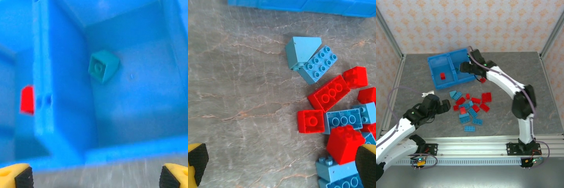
- Estimate, in the real 3D scene, the distance from the point at (127,79) to the point at (52,73). (in inches)
- 4.8 inches
- Q: distance between the point at (90,13) and the point at (84,13), in inches?
- 0.4 inches
- Camera-to-point at (127,79) range, in inches?
- 11.3 inches
- Depth of the point at (115,71) from the viewer, in inches?
- 11.7 inches
- Distance of the point at (52,73) from the lens, in inches?
- 8.1 inches
- What's the z-distance of the point at (135,78) from the camera, in inches?
- 11.2 inches
- How far is the point at (90,13) from me, looking through this camera, in inches?
- 12.4 inches
- Guess how far the point at (84,13) is from the lens. (in inches)
- 12.4 inches
